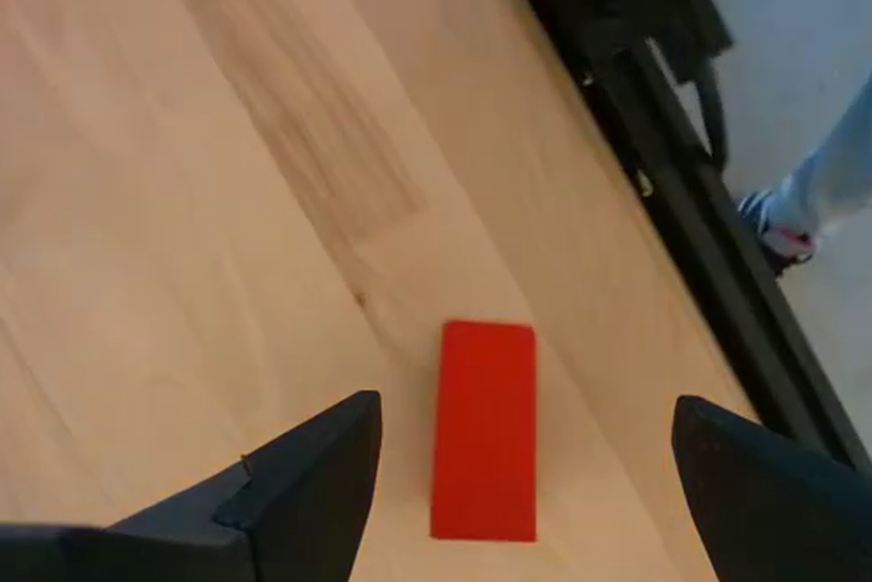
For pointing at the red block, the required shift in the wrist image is down.
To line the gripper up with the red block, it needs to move 5 millimeters left.
